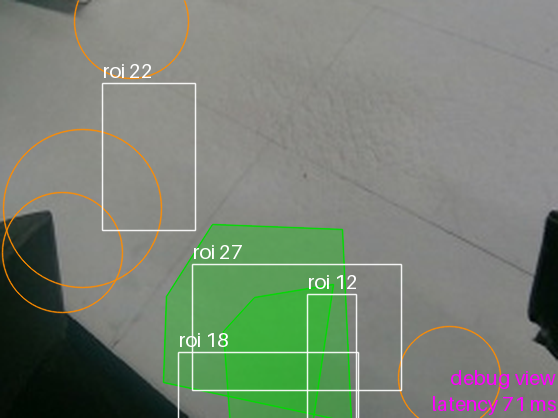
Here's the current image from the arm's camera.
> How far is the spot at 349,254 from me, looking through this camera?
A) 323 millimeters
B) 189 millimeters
B
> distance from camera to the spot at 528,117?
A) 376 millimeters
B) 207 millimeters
B
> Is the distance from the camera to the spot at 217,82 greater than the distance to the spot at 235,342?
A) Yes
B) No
A
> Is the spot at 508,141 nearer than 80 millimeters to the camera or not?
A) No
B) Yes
A
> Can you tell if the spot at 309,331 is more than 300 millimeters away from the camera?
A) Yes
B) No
B
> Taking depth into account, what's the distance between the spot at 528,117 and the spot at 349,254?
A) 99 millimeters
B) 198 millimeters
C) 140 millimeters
A
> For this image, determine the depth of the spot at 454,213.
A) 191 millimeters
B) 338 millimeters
A
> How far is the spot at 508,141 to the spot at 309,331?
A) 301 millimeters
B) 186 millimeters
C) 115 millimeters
C
